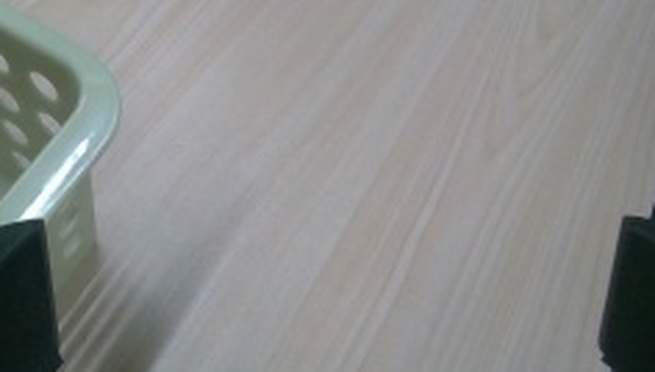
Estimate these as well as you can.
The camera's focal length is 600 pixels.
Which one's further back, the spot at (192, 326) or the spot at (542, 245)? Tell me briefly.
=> The spot at (542, 245), by depth.
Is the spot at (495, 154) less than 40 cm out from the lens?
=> Yes
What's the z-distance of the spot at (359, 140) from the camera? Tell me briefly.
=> About 24.7 cm from the camera.
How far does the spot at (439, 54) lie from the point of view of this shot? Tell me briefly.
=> Roughly 28.2 cm from the viewpoint.
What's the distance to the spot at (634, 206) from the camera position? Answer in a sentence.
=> It's 26.7 cm away.
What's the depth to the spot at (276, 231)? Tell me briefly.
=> Depth: 21.7 cm.
